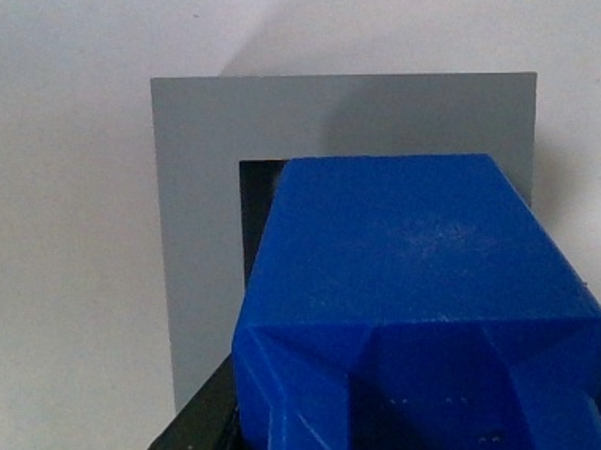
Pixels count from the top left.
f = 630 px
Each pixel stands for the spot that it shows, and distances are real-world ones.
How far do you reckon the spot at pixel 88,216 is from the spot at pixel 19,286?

Roughly 1.5 inches.

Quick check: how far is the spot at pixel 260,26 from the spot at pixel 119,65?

Around 2.1 inches, point to point.

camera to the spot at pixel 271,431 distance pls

The spot at pixel 271,431 sits about 2.7 inches away.

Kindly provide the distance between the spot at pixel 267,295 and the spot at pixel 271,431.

My estimate is 0.7 inches.

